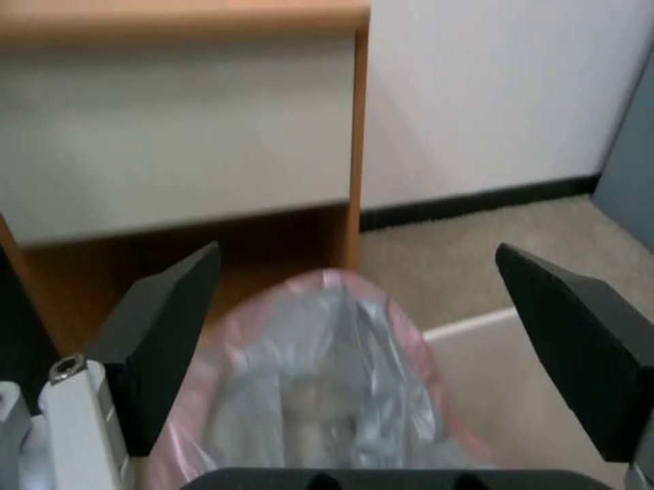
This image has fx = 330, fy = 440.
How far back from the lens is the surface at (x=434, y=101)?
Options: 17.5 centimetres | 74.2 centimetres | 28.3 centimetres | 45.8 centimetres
74.2 centimetres
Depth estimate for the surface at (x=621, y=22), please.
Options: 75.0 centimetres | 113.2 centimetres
75.0 centimetres
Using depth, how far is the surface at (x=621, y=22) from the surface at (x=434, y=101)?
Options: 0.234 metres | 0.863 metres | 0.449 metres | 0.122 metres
0.449 metres
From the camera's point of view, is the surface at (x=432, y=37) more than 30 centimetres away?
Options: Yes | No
Yes
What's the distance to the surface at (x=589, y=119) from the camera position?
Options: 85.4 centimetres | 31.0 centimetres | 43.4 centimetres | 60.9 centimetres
85.4 centimetres
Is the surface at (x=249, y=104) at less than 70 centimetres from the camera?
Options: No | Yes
Yes
